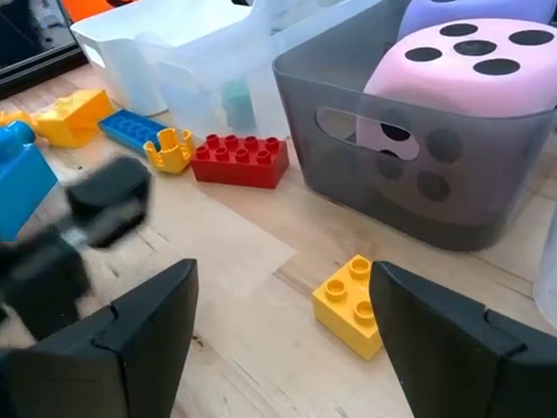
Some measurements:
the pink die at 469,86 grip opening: 80 mm
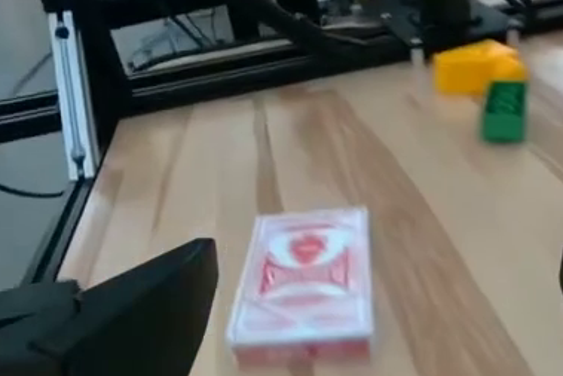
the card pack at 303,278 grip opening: 67 mm
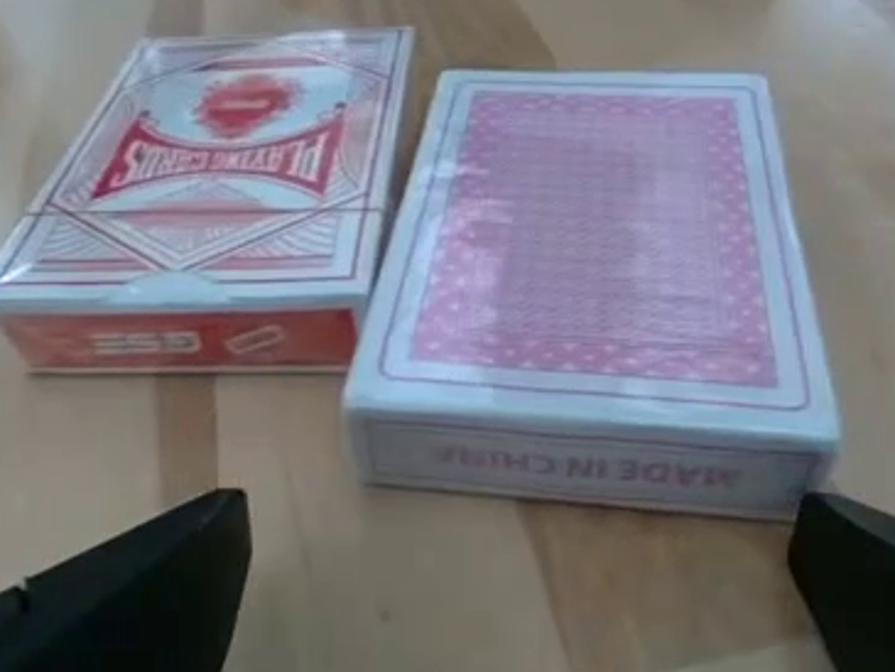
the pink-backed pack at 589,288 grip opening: 65 mm
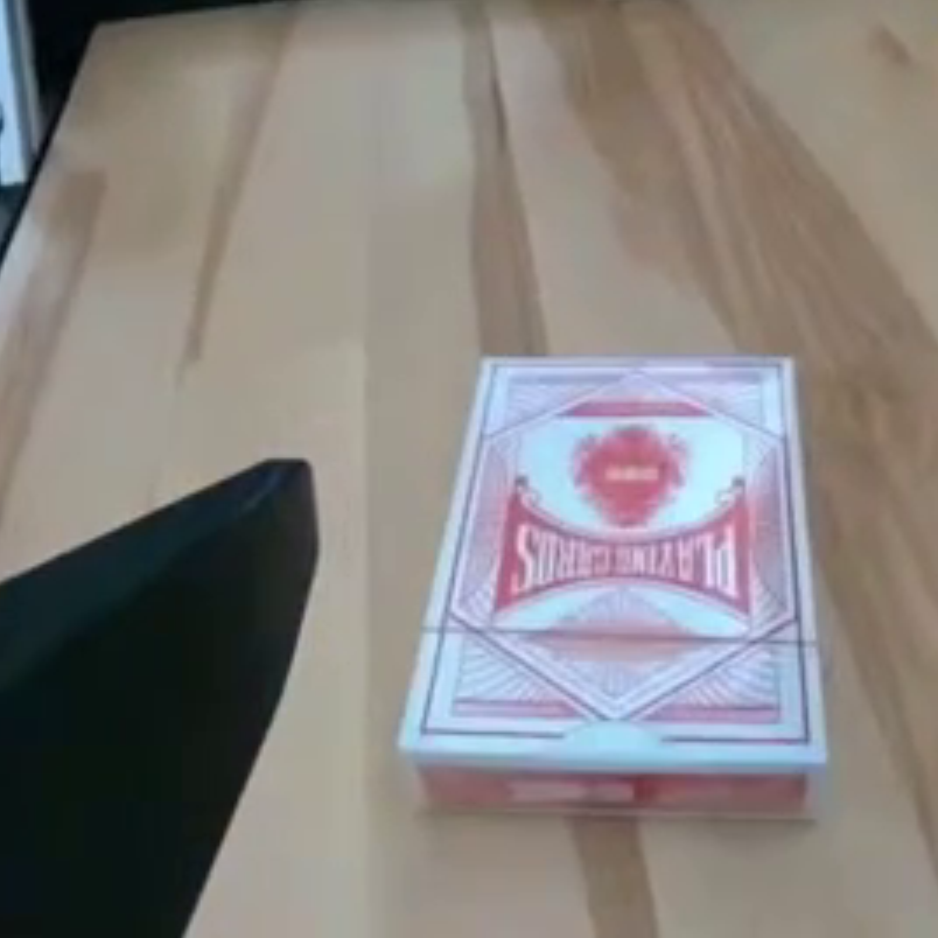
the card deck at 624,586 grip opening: 66 mm
